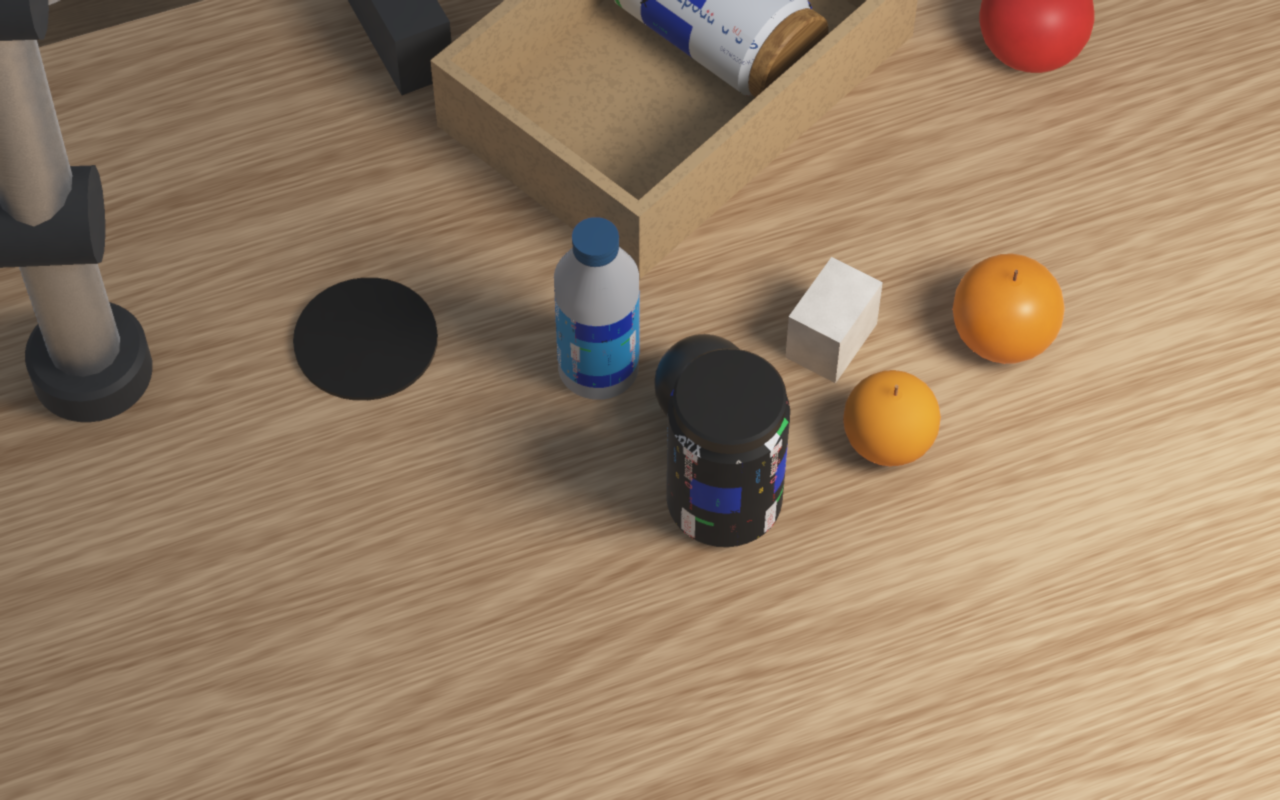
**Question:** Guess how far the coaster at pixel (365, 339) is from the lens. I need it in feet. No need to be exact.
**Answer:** The coaster at pixel (365, 339) lies at roughly 6 feet from the camera.

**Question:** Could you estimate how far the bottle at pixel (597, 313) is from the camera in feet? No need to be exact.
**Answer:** The camera is separated from the bottle at pixel (597, 313) by 6 feet.

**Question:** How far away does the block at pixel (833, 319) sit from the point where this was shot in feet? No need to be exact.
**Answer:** Relative to the camera, the block at pixel (833, 319) sits at a depth of 6 feet.

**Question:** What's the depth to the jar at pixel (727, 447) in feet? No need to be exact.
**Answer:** As far as I can tell, the jar at pixel (727, 447) is 5 feet from the camera.

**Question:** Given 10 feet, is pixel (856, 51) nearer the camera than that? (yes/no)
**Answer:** yes

